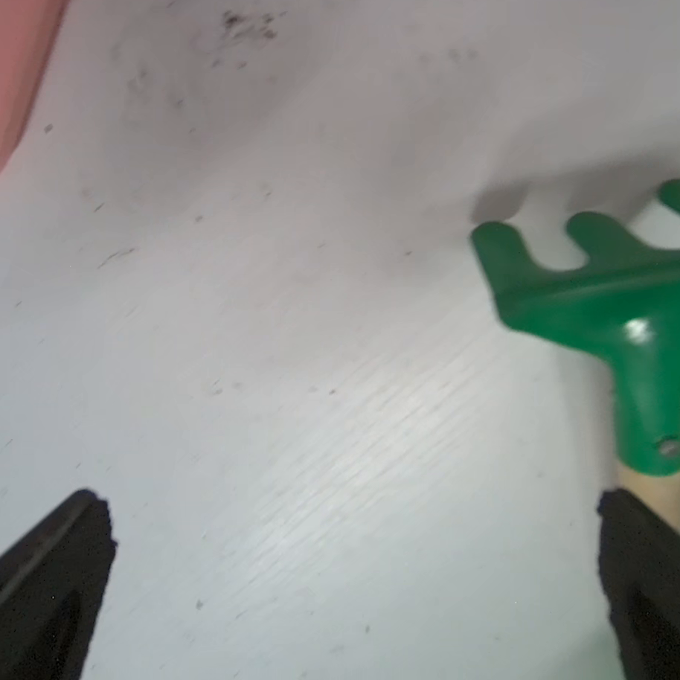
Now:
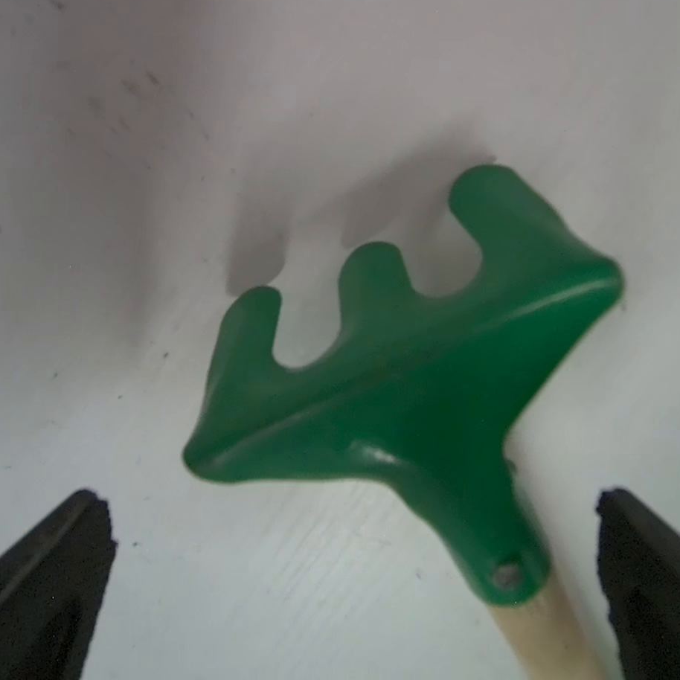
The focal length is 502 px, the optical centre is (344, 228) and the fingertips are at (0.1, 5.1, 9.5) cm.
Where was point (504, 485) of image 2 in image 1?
out of view
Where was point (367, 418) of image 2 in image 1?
[625, 307]
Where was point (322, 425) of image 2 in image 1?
[595, 304]
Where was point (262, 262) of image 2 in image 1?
[503, 205]
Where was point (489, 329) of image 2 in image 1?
out of view
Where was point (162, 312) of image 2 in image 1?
[415, 222]
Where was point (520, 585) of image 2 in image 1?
[672, 460]
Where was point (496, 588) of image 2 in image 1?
[647, 458]
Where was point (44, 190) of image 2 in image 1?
[363, 109]
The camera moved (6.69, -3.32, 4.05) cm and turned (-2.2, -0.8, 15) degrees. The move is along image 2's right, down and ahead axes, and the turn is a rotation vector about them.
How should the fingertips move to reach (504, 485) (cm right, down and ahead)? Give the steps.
Same point in image 1: out of view, so can't triangulate
Depth by eye ~ 8.8 cm
Right of the camera ~ 2.8 cm
Down from the camera ~ 4.2 cm
Offset = (right, down, depth) - fingertips = (2.8, 4.2, 8.8) - (0.1, 5.1, 9.5) = (2.7, -0.9, -0.7) cm
Between the fingers? maybe
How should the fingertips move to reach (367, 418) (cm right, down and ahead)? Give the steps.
Same point in image 1: (625, 307)
Lens distortion: small
Corrected for the turn = (625, 307) rotated by (2.2, 0.8, -15) degrees = (642, 212)
Disparity in x = 642 - 367 = 275 px
Pixels from centre = 642 - 344 = 298 px
Depth = (focal length * move right - pixels from centre * move ahead) / disparity = (502 * 6.69 - 298 * 4.05) / 275 = (3358.38 - 1206.9) / 275 = 2151.48 / 275 = 7.8 cm
Right of the camera ~ 0.4 cm
Down from the camera ~ 2.8 cm
Offset = (right, down, depth) - fingertips = (0.4, 2.8, 7.8) - (0.1, 5.1, 9.5) = (0.3, -2.3, -1.7) cm
Between the fingers? no
